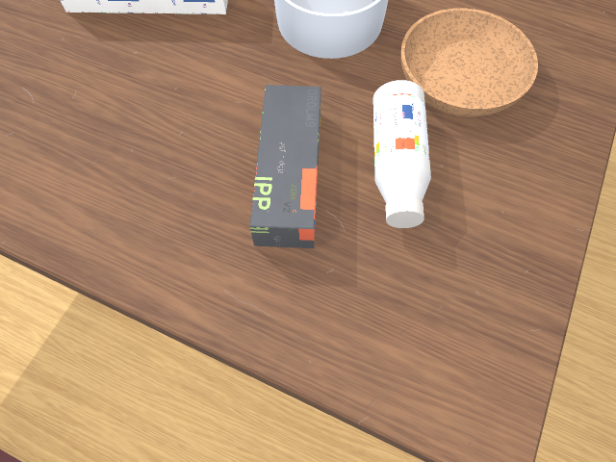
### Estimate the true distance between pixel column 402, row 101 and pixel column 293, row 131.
Roughly 0.10 m.

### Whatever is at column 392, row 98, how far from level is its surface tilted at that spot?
Roughly 25 deg.

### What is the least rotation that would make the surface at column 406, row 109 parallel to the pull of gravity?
Roughly 85 deg.

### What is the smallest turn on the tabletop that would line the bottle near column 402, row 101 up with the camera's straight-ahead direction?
Roughly 2 deg.

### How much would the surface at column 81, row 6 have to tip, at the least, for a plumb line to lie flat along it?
Roughly 0 deg.

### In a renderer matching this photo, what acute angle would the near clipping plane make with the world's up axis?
Roughly 64 deg.

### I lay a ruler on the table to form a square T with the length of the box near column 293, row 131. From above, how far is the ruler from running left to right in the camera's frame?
Roughly 3 deg.

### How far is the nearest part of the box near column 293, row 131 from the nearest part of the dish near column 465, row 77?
Roughly 0.08 m.

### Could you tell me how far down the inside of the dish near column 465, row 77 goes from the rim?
Roughly 0.02 m.

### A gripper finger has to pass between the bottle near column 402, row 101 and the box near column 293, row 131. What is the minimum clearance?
Roughly 0.05 m.

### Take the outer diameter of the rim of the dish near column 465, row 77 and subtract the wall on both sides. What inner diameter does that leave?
Roughly 0.12 m.

